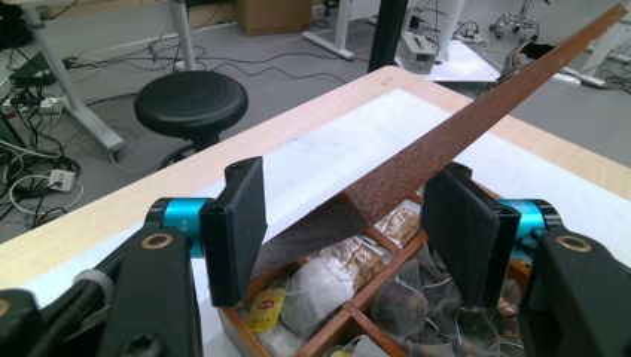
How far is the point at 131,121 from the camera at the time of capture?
1.516 metres

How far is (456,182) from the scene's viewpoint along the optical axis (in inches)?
3.47

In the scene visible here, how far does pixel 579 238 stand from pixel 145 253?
0.298ft

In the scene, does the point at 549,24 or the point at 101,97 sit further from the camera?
the point at 549,24

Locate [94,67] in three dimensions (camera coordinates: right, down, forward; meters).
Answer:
(-1.271, -0.635, 1.849)

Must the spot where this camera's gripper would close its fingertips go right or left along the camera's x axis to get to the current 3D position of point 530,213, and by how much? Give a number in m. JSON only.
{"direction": "right", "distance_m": 0.041}

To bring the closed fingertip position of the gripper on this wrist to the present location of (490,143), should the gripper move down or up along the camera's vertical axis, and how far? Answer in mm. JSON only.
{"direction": "up", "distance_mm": 56}

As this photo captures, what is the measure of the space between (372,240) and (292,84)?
1725 millimetres

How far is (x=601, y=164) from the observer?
1.555ft

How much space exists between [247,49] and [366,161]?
2003mm

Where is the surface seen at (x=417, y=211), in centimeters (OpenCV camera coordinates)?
(9.4, 3.1, 29.2)

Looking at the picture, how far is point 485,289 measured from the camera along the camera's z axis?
78 millimetres

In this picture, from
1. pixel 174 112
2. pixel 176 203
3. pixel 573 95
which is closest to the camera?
pixel 176 203

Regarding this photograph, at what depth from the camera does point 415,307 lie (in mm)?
226

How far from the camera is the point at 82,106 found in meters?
1.439

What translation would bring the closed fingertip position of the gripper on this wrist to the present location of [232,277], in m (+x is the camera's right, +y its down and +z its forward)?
(-0.031, 0.019, -0.031)

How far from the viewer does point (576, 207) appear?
385 millimetres

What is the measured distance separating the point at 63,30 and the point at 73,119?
1.306 ft

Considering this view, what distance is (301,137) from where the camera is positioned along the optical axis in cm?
43.7

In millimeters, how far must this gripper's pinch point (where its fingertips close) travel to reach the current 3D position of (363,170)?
293

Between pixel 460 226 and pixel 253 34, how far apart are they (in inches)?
99.58

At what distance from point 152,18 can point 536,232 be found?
5.924ft

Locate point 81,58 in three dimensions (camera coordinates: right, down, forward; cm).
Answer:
(-138.5, -70.6, 189.9)

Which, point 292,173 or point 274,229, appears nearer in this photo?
point 274,229

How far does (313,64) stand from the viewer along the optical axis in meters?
2.081

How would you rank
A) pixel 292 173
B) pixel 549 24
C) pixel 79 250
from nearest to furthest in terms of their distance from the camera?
1. pixel 79 250
2. pixel 292 173
3. pixel 549 24

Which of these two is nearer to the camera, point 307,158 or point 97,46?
point 307,158
